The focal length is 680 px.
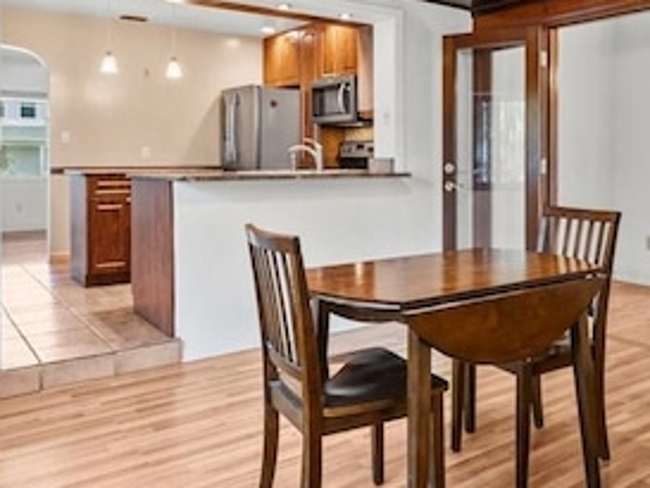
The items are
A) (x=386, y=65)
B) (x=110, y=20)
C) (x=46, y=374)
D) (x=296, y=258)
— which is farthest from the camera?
(x=110, y=20)

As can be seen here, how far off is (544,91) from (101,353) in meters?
2.93

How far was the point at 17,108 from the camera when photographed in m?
9.24

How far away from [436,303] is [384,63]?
10.3 ft

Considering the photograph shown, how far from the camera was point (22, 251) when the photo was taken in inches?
308

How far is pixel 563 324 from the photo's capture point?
2.12 meters

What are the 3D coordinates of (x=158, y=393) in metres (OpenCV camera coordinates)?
(-0.75, 0.69, 3.51)

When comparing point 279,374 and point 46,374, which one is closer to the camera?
point 279,374

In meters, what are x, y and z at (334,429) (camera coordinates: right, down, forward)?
(0.04, 0.50, 1.96)

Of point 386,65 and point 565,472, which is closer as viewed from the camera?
point 565,472

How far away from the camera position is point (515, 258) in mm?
2590

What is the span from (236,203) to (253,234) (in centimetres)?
200

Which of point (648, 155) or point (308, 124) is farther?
point (308, 124)

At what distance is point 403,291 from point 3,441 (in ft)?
6.23

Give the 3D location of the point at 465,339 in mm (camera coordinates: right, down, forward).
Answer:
(413, 268, 1970)

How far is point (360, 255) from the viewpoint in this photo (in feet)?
14.9

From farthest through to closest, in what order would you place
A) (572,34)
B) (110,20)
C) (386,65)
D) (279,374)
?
1. (110,20)
2. (572,34)
3. (386,65)
4. (279,374)

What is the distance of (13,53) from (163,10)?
3368 millimetres

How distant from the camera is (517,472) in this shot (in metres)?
2.31

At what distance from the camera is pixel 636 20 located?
5375 mm

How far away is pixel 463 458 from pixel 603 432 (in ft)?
1.75

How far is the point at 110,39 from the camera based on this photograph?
6.81 m

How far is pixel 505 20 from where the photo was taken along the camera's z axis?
457cm
